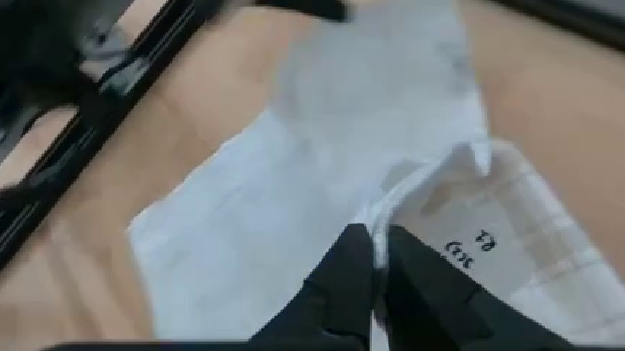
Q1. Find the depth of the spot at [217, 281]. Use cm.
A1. 49.2 cm

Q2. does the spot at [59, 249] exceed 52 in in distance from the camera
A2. no

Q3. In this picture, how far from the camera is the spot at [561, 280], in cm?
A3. 32.8 cm

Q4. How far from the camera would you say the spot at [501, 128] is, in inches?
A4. 15.7 in

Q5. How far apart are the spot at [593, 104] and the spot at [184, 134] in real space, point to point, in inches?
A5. 17.9 in

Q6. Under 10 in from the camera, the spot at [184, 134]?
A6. no

